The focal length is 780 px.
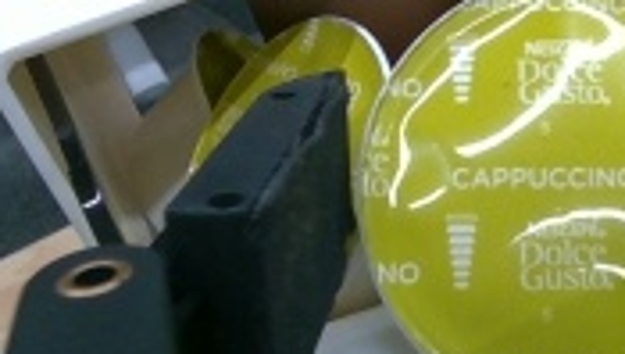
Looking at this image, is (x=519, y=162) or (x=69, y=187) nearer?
(x=519, y=162)

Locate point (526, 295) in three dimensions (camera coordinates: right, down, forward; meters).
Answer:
(0.023, 0.013, 0.081)

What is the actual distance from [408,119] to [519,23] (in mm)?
17

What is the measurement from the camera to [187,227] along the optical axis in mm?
72

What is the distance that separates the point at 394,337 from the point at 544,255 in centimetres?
1.8

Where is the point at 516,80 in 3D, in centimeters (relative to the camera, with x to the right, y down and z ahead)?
(2.2, -1.1, 8.4)

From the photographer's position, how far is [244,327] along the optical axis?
7.4 centimetres

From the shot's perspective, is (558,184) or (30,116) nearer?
(558,184)

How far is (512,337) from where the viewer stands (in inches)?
3.21

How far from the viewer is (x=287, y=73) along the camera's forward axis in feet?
0.439

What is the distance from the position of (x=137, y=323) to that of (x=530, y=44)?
4.9 centimetres

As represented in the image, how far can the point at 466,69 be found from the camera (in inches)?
3.36

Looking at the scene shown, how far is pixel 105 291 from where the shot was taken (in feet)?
0.229

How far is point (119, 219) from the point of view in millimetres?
115

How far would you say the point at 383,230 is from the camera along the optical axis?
0.285 ft

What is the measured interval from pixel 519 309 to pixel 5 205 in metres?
1.463

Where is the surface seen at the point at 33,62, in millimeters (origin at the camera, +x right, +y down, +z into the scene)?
(-36, -16, 112)

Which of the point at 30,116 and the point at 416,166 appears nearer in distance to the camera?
the point at 416,166

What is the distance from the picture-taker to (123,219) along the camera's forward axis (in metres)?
0.115
